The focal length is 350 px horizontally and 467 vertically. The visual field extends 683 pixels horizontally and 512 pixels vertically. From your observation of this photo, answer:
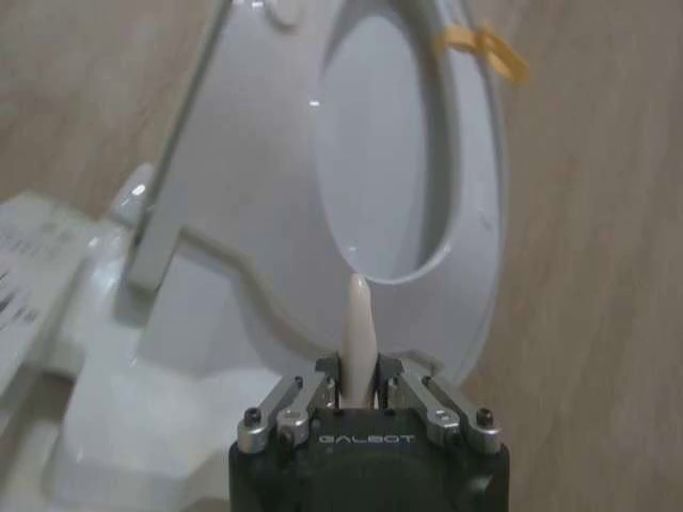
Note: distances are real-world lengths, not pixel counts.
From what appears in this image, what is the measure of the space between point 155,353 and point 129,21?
43.5 cm

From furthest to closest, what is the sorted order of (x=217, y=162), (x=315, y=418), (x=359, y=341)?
(x=217, y=162)
(x=359, y=341)
(x=315, y=418)

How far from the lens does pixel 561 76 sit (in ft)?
2.512

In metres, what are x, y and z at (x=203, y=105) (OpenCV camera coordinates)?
(-0.102, -0.085, 0.250)

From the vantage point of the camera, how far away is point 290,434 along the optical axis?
0.117 m

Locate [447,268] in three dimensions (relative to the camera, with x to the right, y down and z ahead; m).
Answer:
(0.119, 0.006, 0.397)

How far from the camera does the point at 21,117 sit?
460 mm

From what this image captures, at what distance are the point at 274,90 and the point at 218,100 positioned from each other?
0.044 meters

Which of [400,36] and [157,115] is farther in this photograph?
[157,115]

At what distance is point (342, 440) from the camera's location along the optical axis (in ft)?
0.391

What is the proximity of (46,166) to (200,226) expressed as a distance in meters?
0.368

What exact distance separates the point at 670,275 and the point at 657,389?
0.131m

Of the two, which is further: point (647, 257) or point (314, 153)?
point (647, 257)

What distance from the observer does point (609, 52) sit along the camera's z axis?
0.696 meters

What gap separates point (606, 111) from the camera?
26.01 inches

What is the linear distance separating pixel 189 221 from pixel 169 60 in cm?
37.4

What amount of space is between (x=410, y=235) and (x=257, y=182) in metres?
0.231

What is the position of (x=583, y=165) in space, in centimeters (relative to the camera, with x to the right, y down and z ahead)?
(46.4, -14.0, 66.1)

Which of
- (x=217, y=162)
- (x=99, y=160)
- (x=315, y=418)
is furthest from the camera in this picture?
(x=99, y=160)

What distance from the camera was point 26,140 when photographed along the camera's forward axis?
0.464 meters

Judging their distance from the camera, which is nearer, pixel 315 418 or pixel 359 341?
pixel 315 418

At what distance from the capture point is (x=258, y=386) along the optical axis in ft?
1.081

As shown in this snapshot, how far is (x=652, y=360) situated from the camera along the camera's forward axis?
0.489 metres
